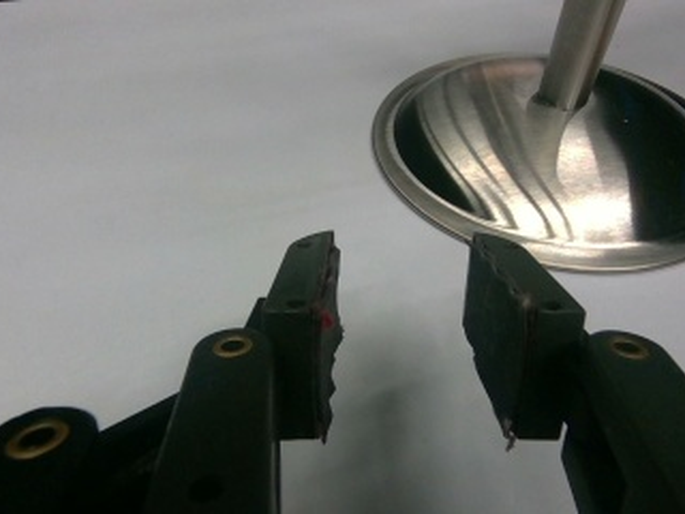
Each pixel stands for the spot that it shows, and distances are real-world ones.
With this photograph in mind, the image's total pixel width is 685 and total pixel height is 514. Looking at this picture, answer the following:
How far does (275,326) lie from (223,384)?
1.4 centimetres

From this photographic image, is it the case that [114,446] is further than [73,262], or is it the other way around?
[73,262]

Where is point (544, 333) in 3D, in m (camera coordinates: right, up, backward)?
(0.031, -0.012, -0.071)

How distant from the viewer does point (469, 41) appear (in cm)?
25.8

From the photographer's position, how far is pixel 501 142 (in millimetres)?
182

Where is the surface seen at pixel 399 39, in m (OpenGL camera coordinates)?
(0.032, 0.124, -0.263)

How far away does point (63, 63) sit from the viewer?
260 mm

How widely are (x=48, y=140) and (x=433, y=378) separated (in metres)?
0.197

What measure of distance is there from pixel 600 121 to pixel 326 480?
16.5 centimetres

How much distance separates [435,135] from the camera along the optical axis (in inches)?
7.50

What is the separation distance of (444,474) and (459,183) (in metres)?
0.103

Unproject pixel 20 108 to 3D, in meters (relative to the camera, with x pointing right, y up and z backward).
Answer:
(-0.156, 0.072, -0.230)

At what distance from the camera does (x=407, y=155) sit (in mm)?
184

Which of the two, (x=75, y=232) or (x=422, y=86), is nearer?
(x=75, y=232)

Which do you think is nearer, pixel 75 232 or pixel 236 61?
pixel 75 232

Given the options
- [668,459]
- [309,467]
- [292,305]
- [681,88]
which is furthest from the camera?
[681,88]

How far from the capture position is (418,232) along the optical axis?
16.3cm

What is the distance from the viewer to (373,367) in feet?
0.426

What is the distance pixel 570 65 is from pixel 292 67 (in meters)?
0.140

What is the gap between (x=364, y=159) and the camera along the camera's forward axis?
0.630ft

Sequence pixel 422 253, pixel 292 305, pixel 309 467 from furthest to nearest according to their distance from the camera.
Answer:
pixel 422 253
pixel 309 467
pixel 292 305

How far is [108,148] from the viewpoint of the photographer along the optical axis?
205 millimetres

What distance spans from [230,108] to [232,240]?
0.088 metres
